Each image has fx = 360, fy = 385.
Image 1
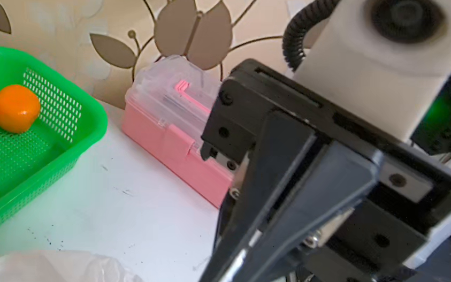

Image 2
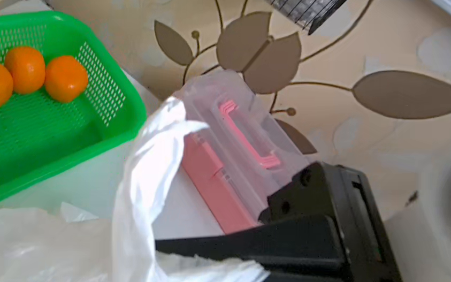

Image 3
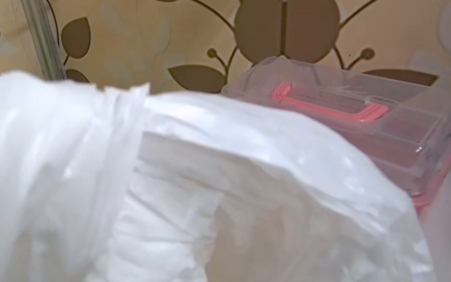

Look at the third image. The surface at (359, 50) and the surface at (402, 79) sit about 7.1 centimeters from each other.
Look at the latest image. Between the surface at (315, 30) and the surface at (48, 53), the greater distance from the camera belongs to the surface at (48, 53).
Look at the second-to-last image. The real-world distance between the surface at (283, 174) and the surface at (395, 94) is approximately 22.0 centimeters.
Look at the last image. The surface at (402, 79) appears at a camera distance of 61.3 centimeters.
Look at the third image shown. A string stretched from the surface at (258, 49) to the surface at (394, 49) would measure 18.4 centimeters.
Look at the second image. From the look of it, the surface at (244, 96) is 68.8 centimeters from the camera.
